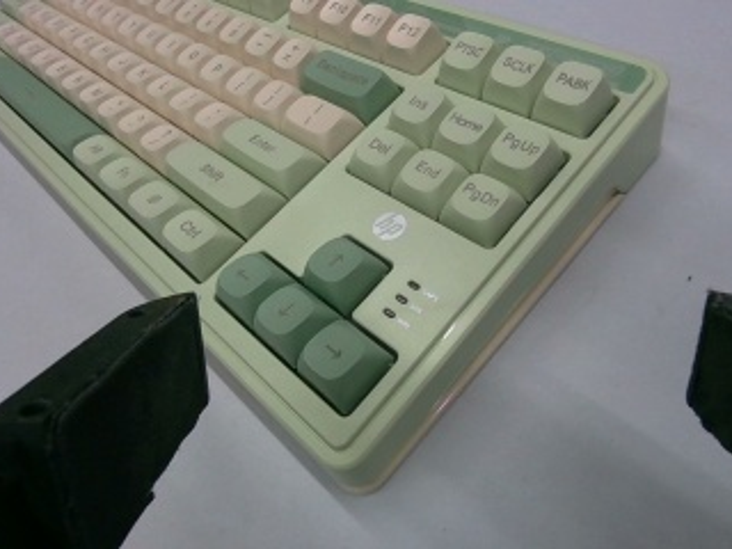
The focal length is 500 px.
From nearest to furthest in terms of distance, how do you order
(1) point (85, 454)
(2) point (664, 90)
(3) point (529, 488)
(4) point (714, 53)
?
(1) point (85, 454) < (3) point (529, 488) < (2) point (664, 90) < (4) point (714, 53)

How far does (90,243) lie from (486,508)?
0.589ft

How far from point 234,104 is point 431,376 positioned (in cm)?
13.4

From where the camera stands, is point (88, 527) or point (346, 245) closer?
point (88, 527)

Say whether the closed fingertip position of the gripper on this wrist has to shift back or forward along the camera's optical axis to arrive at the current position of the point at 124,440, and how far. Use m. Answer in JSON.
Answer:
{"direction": "back", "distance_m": 0.041}

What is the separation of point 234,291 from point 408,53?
101mm

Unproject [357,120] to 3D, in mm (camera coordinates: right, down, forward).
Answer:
(-2, -52, 168)

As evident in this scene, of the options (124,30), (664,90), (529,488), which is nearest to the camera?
(529,488)

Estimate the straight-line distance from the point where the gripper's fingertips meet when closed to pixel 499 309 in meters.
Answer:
0.03

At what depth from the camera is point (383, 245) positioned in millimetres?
140

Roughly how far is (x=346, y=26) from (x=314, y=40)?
0.68 inches

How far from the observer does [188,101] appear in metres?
0.20

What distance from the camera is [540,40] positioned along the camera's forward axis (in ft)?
0.55

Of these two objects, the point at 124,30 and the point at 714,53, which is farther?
the point at 124,30

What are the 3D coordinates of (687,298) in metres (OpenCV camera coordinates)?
(0.091, 0.007, 0.135)

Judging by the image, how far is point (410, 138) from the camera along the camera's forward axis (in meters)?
0.15

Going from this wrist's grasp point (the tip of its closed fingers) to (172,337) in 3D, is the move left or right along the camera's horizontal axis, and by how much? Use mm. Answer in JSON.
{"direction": "left", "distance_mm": 48}

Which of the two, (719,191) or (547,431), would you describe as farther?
(719,191)

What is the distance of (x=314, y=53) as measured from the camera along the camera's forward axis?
188mm

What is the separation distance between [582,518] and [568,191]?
83mm

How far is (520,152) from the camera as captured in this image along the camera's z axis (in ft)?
0.44

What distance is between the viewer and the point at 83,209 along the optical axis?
0.606ft

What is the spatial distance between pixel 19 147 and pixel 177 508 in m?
0.17

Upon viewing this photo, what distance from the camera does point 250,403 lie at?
14.7 cm

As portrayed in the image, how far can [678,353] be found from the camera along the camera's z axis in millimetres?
127

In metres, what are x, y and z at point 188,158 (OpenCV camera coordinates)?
(-0.061, -0.040, 0.176)

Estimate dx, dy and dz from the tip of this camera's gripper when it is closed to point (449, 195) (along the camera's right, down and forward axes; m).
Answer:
(0.007, -0.029, 0.027)
